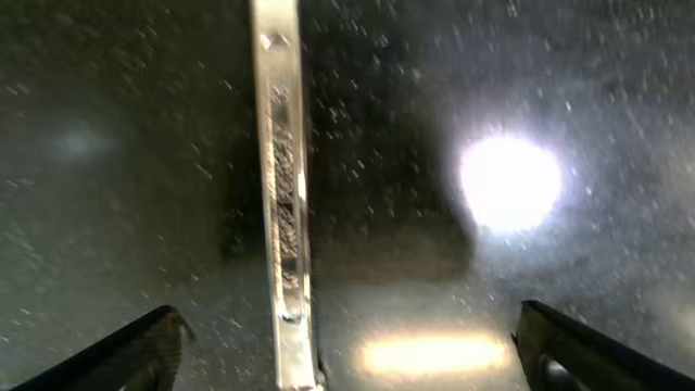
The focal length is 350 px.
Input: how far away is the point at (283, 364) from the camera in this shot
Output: 0.13 meters
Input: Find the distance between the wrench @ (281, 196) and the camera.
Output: 0.11 meters
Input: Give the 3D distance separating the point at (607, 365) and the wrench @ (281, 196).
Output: 0.09 meters
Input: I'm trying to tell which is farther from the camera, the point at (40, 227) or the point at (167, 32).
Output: the point at (40, 227)
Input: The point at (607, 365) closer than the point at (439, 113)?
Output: yes
